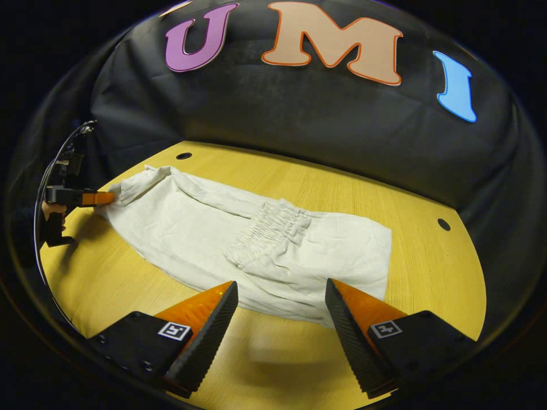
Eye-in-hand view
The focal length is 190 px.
Input: quick q: pixel (265, 105) under 20 cm from the cam? Return a boolean.
Output: False
Input: Give the depth of pixel (179, 113) relative to the camera. (Unit: centimeters) A rough figure will do. Use a full sentence.
Output: From the lens, pixel (179, 113) is about 55 cm away.
Input: how far pixel (190, 205) from pixel (233, 210)
(Unit: centimeters) A rough figure will do. Use a full sentence.
Output: The direct distance between pixel (190, 205) and pixel (233, 210) works out to 10 cm.
